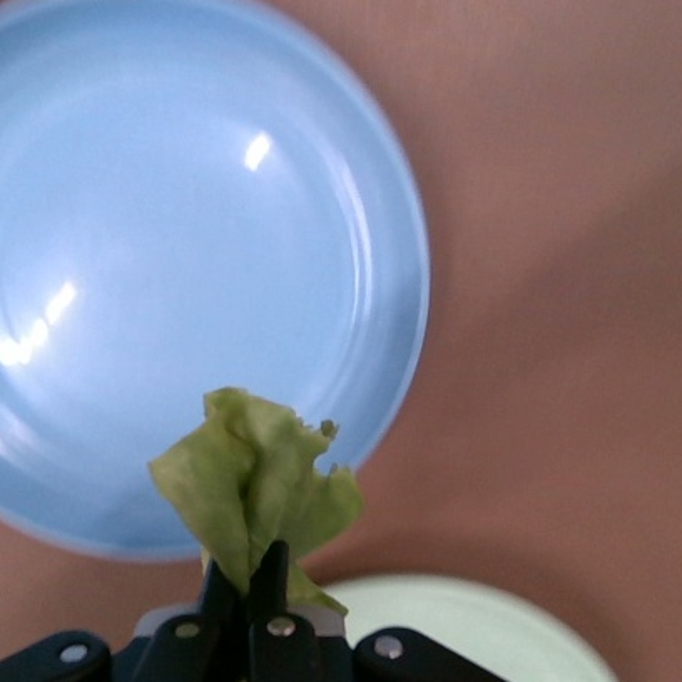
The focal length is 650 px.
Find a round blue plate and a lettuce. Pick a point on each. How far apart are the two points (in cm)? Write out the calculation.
Round blue plate: pixel (137, 269), depth ≈ 23.6 cm
Lettuce: pixel (258, 493), depth ≈ 14.4 cm
Offset across the image ≈ 7.7 cm
Depth offset = 23.6 − 14.4 = 9.2 cm
Straight-line distance = √(offset across the image² + depth offset²) = √(7.7² + 9.2²) = 12.0 cm
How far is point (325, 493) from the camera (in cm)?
15.4
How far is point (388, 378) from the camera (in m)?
0.226
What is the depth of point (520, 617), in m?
0.243
